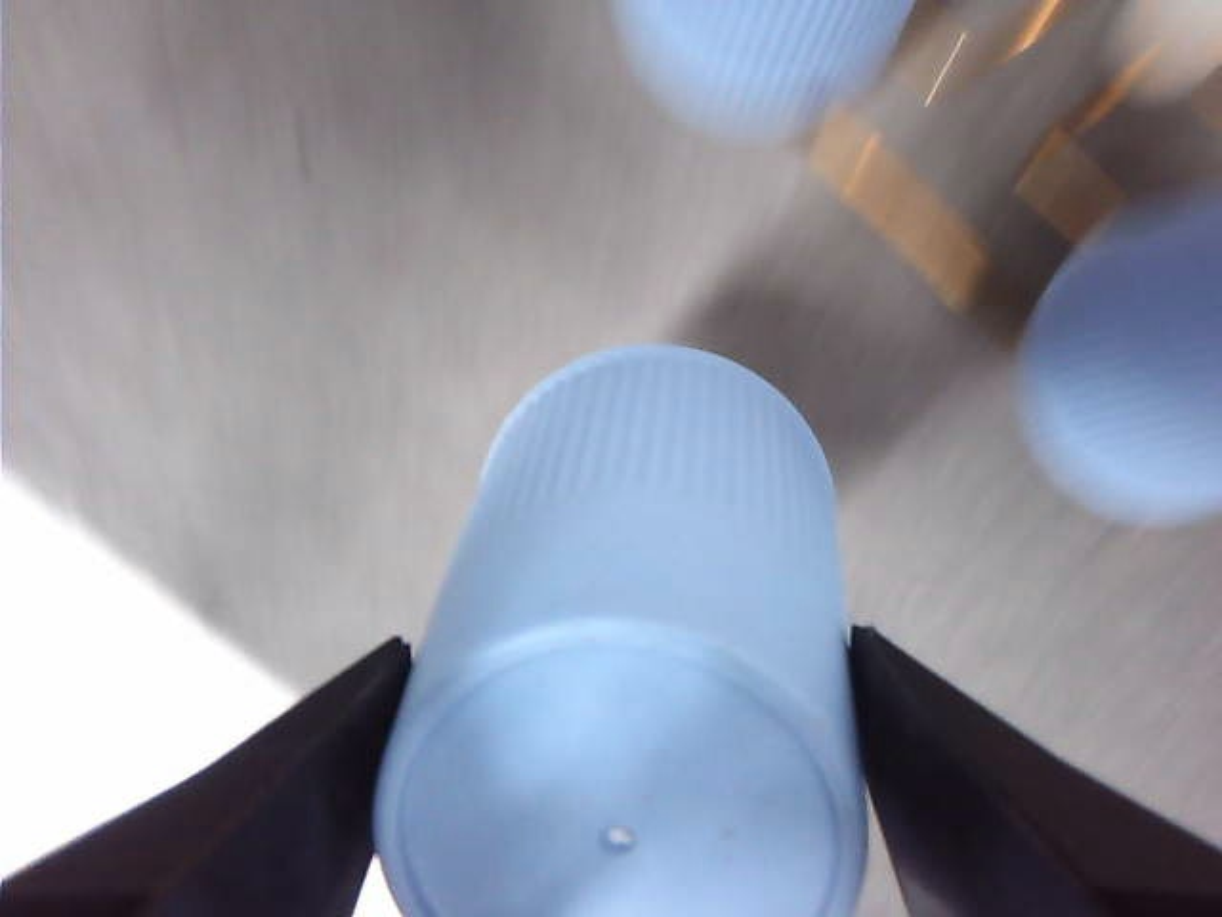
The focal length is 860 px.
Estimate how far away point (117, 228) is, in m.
0.286
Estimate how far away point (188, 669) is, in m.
0.309
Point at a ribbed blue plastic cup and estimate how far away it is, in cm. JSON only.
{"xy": [621, 740], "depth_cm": 8.9}
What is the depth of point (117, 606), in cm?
30.6
